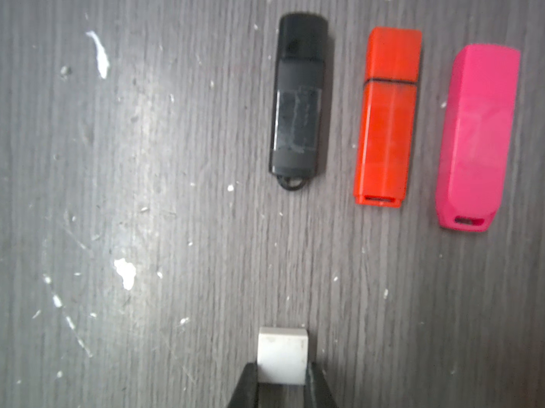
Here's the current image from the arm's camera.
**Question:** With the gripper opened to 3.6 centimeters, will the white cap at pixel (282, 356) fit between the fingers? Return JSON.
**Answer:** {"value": true}

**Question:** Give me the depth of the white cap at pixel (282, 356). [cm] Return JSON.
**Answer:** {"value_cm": 9.0}

